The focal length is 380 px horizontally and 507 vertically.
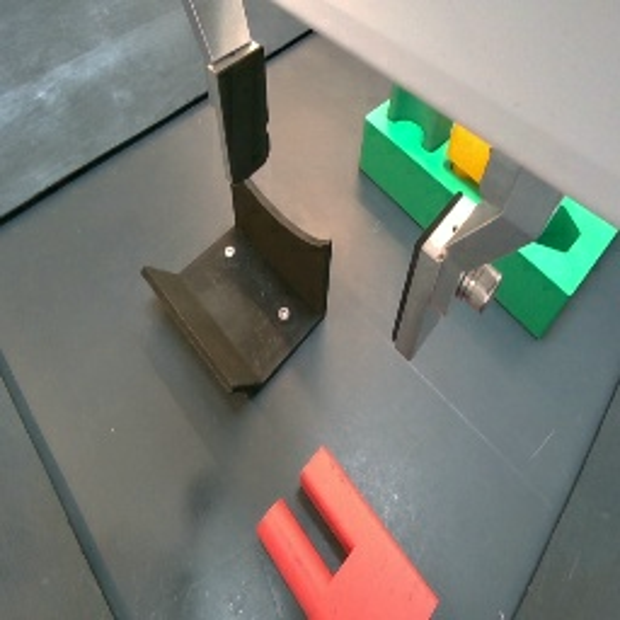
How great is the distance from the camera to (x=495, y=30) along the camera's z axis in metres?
0.061

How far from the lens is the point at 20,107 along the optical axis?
1.270 feet

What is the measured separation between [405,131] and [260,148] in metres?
0.266

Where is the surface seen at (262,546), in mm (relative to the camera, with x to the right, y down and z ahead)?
(-28, 122, 258)

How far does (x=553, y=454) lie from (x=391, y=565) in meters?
0.155

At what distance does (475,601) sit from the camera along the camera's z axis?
24.6 cm

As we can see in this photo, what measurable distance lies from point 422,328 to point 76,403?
0.287m

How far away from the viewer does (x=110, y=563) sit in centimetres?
25.2

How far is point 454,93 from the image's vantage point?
2.77 inches

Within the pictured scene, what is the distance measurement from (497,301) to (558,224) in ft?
0.254

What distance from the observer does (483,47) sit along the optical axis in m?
0.063

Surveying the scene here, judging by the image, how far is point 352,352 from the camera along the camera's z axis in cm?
32.7

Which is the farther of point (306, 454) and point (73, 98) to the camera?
point (73, 98)

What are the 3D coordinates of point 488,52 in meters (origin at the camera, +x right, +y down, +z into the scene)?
(0.031, -0.033, 0.063)

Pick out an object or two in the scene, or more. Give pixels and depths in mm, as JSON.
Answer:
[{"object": "yellow-orange block", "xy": [468, 161], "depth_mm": 336}]

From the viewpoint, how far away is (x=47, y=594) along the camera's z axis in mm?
219

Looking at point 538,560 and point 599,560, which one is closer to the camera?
point 599,560

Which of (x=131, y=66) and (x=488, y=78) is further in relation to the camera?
(x=131, y=66)
